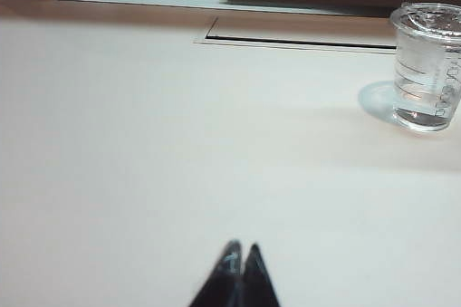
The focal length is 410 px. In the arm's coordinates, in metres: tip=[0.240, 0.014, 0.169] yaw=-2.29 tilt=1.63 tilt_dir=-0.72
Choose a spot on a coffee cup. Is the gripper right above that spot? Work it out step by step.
Coffee cup: pixel (436, 66)
Spot straight below the gripper: below the image
Gap right in the image ≈ 0.151 m
Gap up in the image ≈ 0.292 m
Image right, in the arm's axes = (cos(yaw), sin(yaw)) = (cos(-2.29), sin(-2.29)) = (-0.659, -0.752)
Image up, in the arm's axes = (-sin(yaw), cos(yaw)) = (0.752, -0.659)
Move = gap right × image right + gap up × image up = 0.151 × (-0.659, -0.752) + 0.292 × (0.752, -0.659) = (0.120, -0.306) m
New position = tip + move = (0.240, 0.014) + (0.120, -0.306) = (0.360, -0.292) m
Distance to move = √(0.120² + (-0.306)²) = 0.329 m
Lined up (within 0.02 m)? 0.329 ≥ 0.02, so no
